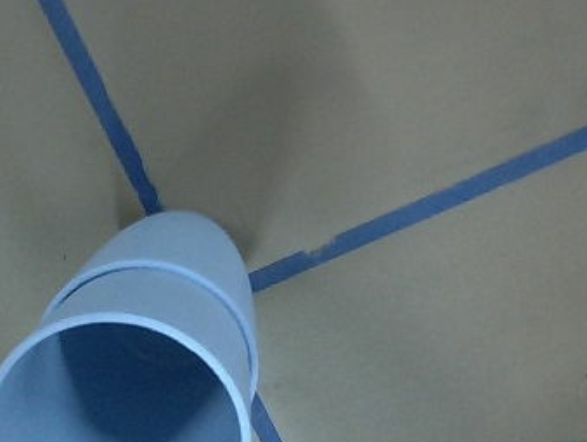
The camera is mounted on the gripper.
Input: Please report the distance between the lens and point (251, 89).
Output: Its depth is about 35.4 cm.
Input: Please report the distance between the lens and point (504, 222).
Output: Its depth is about 37.3 cm.
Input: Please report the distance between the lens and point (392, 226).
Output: Its depth is about 37.4 cm.
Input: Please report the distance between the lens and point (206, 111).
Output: Its depth is about 35.7 cm.
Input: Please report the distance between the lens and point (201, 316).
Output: Its depth is about 25.4 cm.
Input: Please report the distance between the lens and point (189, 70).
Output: Its depth is about 35.1 cm.
